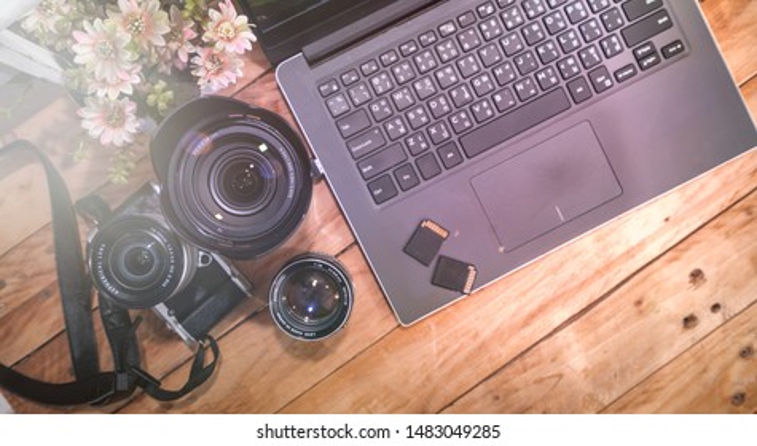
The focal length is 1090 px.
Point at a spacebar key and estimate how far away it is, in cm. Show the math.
Position in the image: (515, 121)
Endpoints: (462, 148), (566, 96)
Span in the image = √((566 - 462)² + (148 - 96)²) = 116 px
Real span ≈ 9.1 cm
Distance = focal length · real span / span in the image = 1090 · 9.1 / 116 = 85.5 cm
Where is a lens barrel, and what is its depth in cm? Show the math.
Position in the image: (231, 176)
Endpoints: (172, 115), (289, 234)
Span in the image = √((289 - 172)² + (234 - 115)²) = 167 px
Real span ≈ 12.4 cm
Distance = focal length · real span / span in the image = 1090 · 12.4 / 167 = 80.9 cm
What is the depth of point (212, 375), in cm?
91.7
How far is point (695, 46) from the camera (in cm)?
85.5
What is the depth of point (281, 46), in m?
0.840
